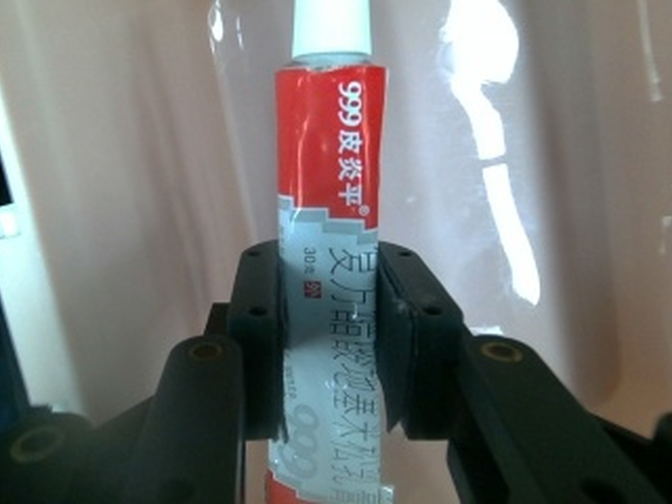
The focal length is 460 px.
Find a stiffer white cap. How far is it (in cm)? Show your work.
Location: (318, 22)
Endpoints: (295, 29), (368, 29)
Span in pixels = 368 - 295 = 73 px
True span: about 1.4 cm
Distance = focal length * true span / span in pixels = 460 * 1.4 / 73 = 8.8 cm
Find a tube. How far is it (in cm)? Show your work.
Location: (324, 467)
Endpoints: (279, 251), (375, 252)
Span in pixels = sqrt((375 - 279)^2 + (252 - 251)^2) = 96 px
True span: about 2.0 cm
Distance = focal length * true span / span in pixels = 460 * 2.0 / 96 = 9.6 cm
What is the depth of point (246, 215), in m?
0.199
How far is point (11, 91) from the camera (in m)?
0.077
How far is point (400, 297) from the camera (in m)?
0.084
